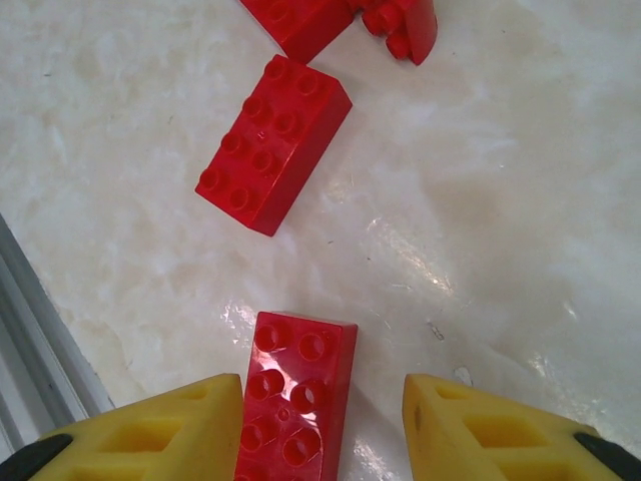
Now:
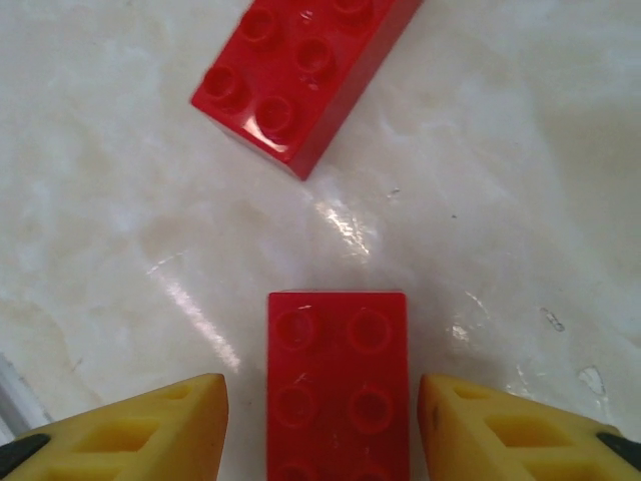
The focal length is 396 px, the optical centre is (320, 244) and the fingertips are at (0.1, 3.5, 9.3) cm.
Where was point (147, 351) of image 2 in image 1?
[172, 355]
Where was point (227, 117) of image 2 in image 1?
[215, 200]
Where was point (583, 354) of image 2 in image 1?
[457, 356]
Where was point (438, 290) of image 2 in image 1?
[357, 311]
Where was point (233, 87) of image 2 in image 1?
[218, 182]
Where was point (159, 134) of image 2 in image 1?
[184, 208]
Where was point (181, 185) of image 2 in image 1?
[197, 242]
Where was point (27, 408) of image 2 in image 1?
[97, 394]
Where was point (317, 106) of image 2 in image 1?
[265, 192]
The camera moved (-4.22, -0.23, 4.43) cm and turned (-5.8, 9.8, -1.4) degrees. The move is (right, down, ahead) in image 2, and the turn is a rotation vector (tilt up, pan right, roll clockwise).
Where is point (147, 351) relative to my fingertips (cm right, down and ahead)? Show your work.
Match in image 1: (172, 355)
Lens distortion: small
With the camera's turn undone = (172, 355) rotated by (5.8, -9.8, 1.4) degrees = (91, 315)
Parallax in x = 91 - 147 = -56 px
Pixels from centre = 91 - 320 = -229 px
Depth = (focal length * move right - pixels from centre * move ahead) / parallax = (396 * (-4.22) - (-229) * 4.43) / (-56) = (-1671.12 - (-1014.47)) / (-56) = -656.65 / (-56) = 11.7 cm
Right of the camera = (x - centre x) * depth / focal length = (147 - 320) * 11.7 / 396 = -5.1 cm
Down from the camera = (y - centre y) * depth / focal length = (351 - 244) * 11.7 / 396 = 3.2 cm
From the fingertips = (right, down, depth) - fingertips = (-5.1, 3.2, 11.7) - (0.1, 3.5, 9.3) = (-5.2, -0.3, 2.4) cm
Between the fingers? no
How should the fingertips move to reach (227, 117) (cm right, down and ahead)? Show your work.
Match in image 1: (215, 200)
Lens distortion: small
With the camera's turn undone = (215, 200) rotated by (5.8, -9.8, 1.4) degrees = (137, 151)
Parallax in x = 137 - 227 = -90 px
Pixels from centre = 137 - 320 = -183 px
Depth = (focal length * move right - pixels from centre * move ahead) / parallax = (396 * (-4.22) - (-183) * 4.43) / (-90) = (-1671.12 - (-810.69)) / (-90) = -860.43 / (-90) = 9.6 cm
Right of the camera = (x - centre x) * depth / focal length = (227 - 320) * 9.6 / 396 = -2.3 cm
Down from the camera = (y - centre y) * depth / focal length = (117 - 244) * 9.6 / 396 = -3.1 cm
From the fingertips = (right, down, depth) - fingertips = (-2.3, -3.1, 9.6) - (0.1, 3.5, 9.3) = (-2.4, -6.6, 0.3) cm
Between the fingers? no
